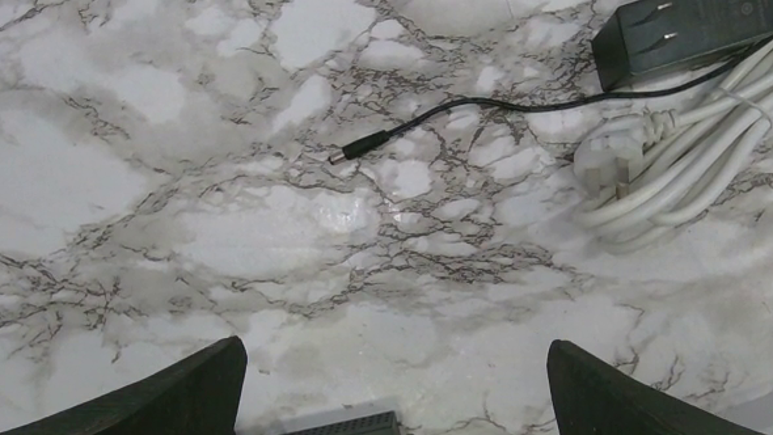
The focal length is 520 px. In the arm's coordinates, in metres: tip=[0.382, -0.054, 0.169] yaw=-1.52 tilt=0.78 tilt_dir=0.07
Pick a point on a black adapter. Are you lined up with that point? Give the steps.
Black adapter: pixel (689, 25)
Going straight down, the gripper lands at: (410, 295)
Error right in the picture ≈ 0.131 m
Error up in the picture ≈ 0.132 m
Picture right, in the arm's axes = (cos(yaw), sin(yaw)) = (cos(-1.52), sin(-1.52)) = (0.051, -0.999)
Picture up, in the arm's axes = (-sin(yaw), cos(yaw)) = (0.999, 0.051)
Move = error right * picture right + error up * picture up = 0.131 * (0.051, -0.999) + 0.132 * (0.999, 0.051) = (0.139, -0.124) m
Target = tip + move = (0.382, -0.054) + (0.139, -0.124) = (0.521, -0.178) m
Length of the move = sqrt(0.139^2 + (-0.124)^2) = 0.186 m
Lined up (within 0.02 m)? 0.186 >= 0.02, so no
